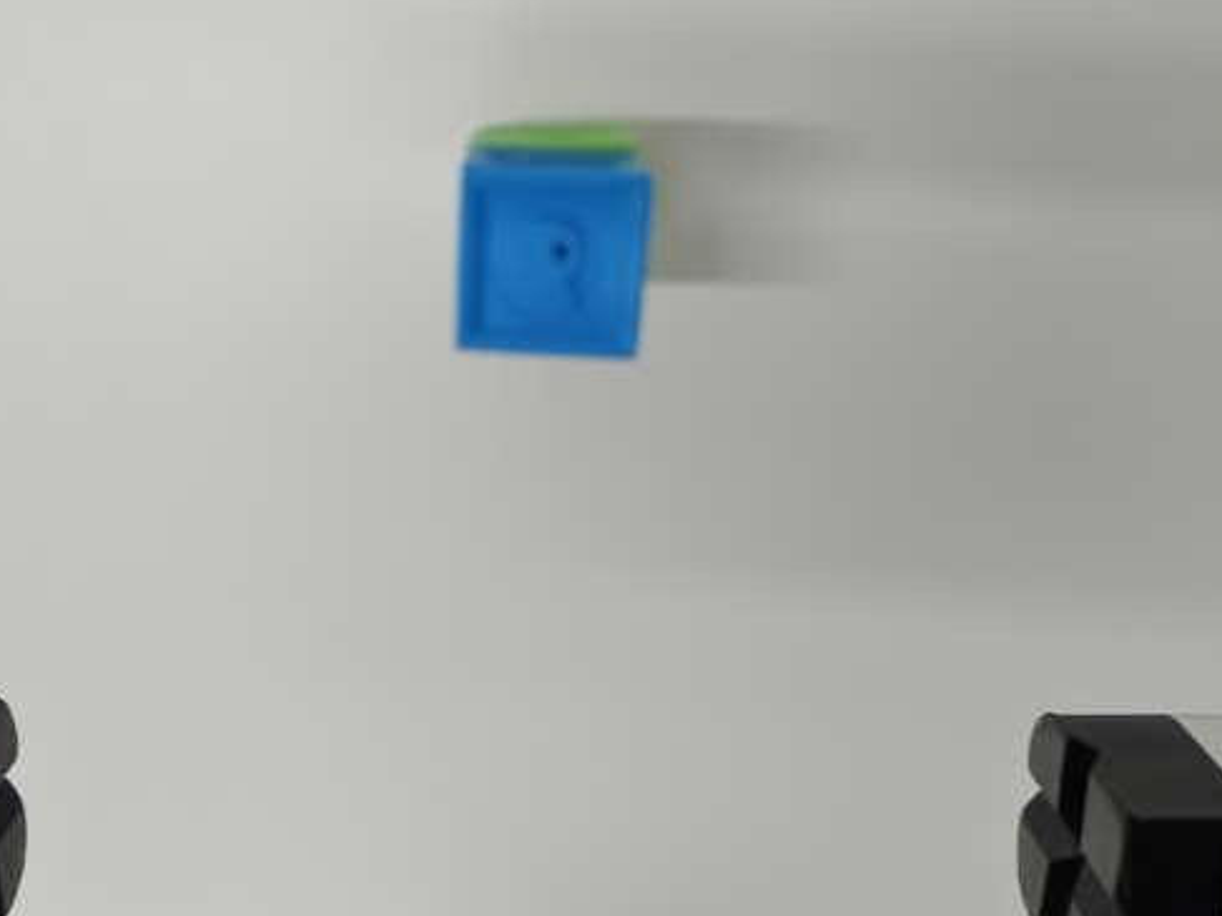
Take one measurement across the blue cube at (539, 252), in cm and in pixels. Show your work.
Real size ~ 5.2 cm
Endpoints: (460, 249), (645, 256)
Size in the image = sqrt((645 - 460)**2 + (256 - 249)**2) = 185 px
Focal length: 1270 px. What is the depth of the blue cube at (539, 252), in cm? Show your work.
Distance = focal length * real size / size in the image = 1270 * 5.2 / 185 = 35.7 cm
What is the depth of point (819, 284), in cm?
46.6
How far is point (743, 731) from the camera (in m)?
0.519
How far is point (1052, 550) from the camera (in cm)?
49.4
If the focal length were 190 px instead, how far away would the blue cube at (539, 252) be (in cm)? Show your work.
Distance = focal length * real size / size in the image = 190 * 5.2 / 185 = 5.3 cm
